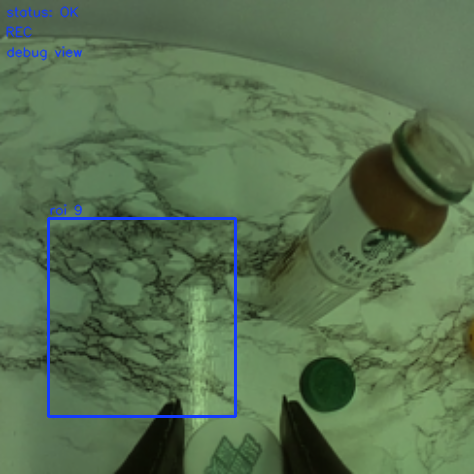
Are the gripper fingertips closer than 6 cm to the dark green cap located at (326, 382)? no
